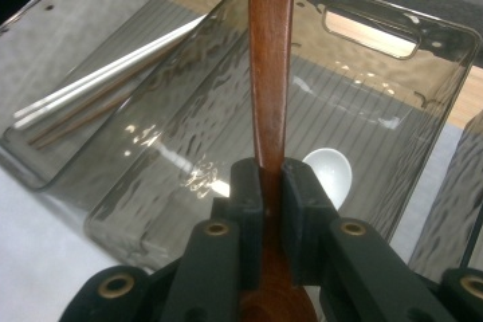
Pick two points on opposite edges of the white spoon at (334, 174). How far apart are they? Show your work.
Actual size ≈ 4.2 cm
Opposite edges: (317, 149), (348, 194)
Apparent size = √((348 − 317)² + (194 − 149)²) = 55 px
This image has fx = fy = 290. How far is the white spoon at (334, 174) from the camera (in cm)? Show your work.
Distance from the camera = focal length × actual size / apparent size = 290 × 4.2 / 55 = 22.1 cm
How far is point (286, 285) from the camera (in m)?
0.09
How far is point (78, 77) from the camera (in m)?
0.32
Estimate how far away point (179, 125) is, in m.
0.21
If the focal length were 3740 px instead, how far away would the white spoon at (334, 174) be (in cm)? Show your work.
Distance from the camera = focal length × actual size / apparent size = 3740 × 4.2 / 55 = 285.6 cm
